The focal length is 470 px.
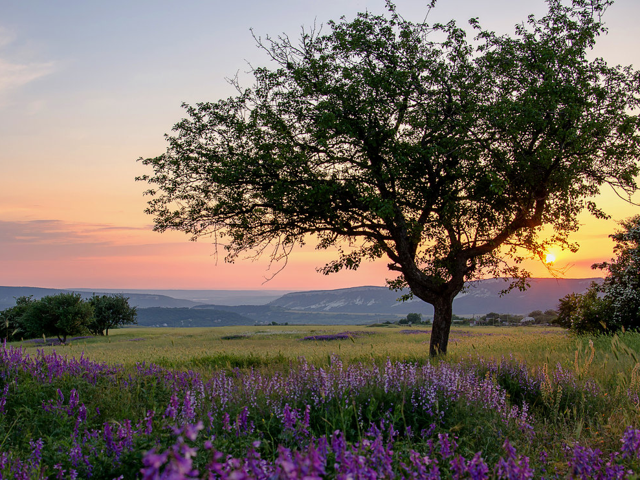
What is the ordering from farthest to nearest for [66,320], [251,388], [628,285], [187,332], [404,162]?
[187,332] > [66,320] > [628,285] > [404,162] > [251,388]

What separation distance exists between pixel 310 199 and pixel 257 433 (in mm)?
7951

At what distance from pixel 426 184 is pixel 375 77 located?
3.42m

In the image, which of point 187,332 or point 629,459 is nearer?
point 629,459

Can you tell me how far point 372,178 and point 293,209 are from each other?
244 cm

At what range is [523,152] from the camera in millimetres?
13220

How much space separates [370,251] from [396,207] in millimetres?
1893

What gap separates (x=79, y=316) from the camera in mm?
34245

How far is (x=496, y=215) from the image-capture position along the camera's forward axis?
1491 centimetres

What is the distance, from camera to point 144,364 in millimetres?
8988

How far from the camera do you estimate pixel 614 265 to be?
877 inches

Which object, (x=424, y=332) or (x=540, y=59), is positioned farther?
(x=424, y=332)

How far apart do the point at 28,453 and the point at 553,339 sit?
2048cm

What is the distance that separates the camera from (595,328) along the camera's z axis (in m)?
21.8

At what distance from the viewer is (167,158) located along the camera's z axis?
14.4 meters

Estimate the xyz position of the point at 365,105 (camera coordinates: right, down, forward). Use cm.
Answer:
(123, -367, 1299)

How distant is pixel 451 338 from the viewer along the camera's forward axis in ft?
96.2

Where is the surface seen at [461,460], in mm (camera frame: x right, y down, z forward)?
(845, 1319, 2872)

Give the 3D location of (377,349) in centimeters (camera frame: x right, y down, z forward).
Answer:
(215, 410, 1789)

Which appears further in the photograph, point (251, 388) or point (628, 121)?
point (628, 121)

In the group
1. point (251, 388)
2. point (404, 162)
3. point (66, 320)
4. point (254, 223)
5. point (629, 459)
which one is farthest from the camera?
point (66, 320)

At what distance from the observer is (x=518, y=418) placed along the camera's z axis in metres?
6.20

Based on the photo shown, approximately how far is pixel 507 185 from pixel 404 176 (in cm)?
273
